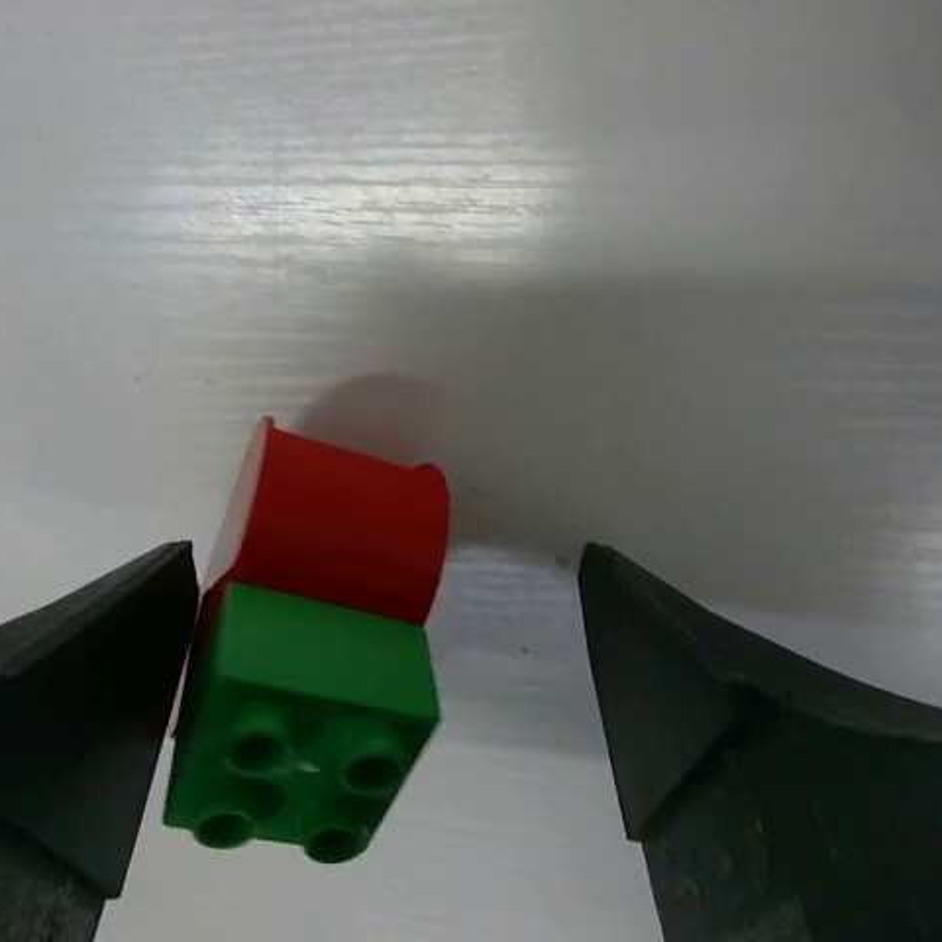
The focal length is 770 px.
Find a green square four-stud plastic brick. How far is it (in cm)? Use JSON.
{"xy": [309, 717], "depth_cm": 9.9}
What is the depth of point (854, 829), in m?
0.06
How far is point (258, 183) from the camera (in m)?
0.14
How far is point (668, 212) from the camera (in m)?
0.12
